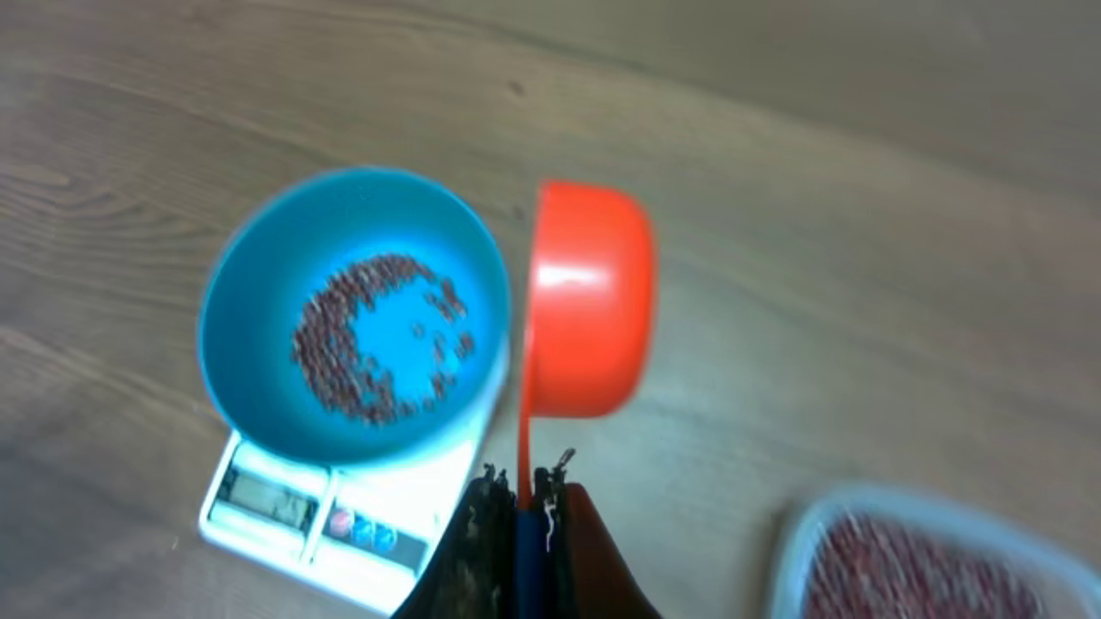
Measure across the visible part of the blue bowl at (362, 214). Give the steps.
Physical span ~ 16.6 cm
Edges: (354, 169), (354, 465)
Apparent span = 465 - 169 = 296 px
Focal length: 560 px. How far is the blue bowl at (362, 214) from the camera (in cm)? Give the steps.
Depth = focal length * physical span / apparent span = 560 * 16.6 / 296 = 31.4 cm
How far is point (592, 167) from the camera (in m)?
0.432
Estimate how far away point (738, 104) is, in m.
0.446
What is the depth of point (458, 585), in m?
0.060
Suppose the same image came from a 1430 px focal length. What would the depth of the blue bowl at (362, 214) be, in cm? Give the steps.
Depth = focal length * physical span / apparent span = 1430 * 16.6 / 296 = 80.2 cm
